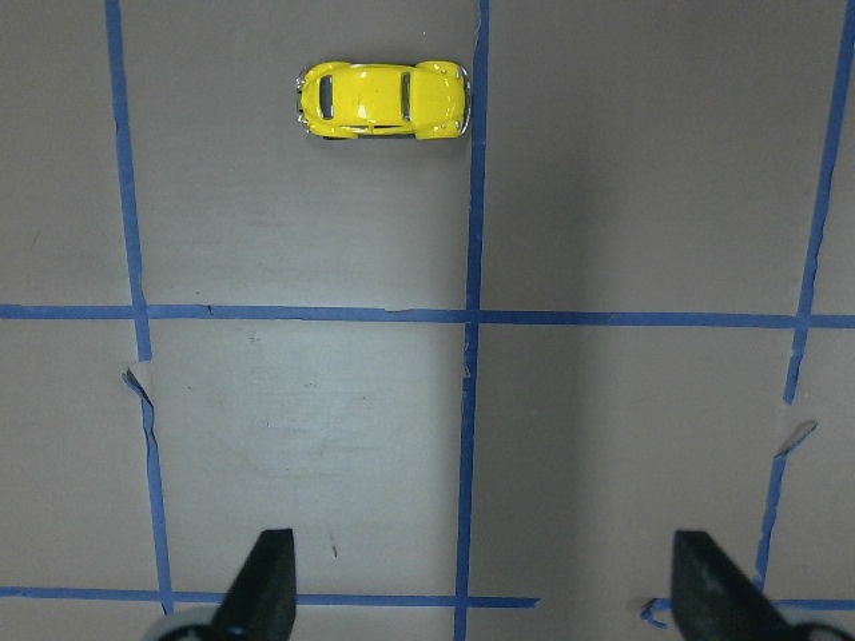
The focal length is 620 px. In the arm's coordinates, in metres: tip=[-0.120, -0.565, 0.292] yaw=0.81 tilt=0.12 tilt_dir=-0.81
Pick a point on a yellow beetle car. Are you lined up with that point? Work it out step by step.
Yellow beetle car: pixel (345, 100)
Going straight down, the gripper lands at: (450, 312)
Offset right in the image ≈ -0.065 m
Offset up in the image ≈ 0.142 m
Image right, in the arm's axes = (cos(yaw), sin(yaw)) = (cos(0.81), sin(0.81)) = (0.689, 0.724)
Image up, in the arm's axes = (-sin(yaw), cos(yaw)) = (-0.724, 0.689)
Move = offset right × image right + offset up × image up = -0.065 × (0.689, 0.724) + 0.142 × (-0.724, 0.689) = (-0.148, 0.051) m
New position = tip + move = (-0.120, -0.565) + (-0.148, 0.051) = (-0.268, -0.514) m
Length of the move = √((-0.148)² + 0.051²) = 0.157 m
Lined up (within 0.02 m)? 0.157 ≥ 0.02, so no
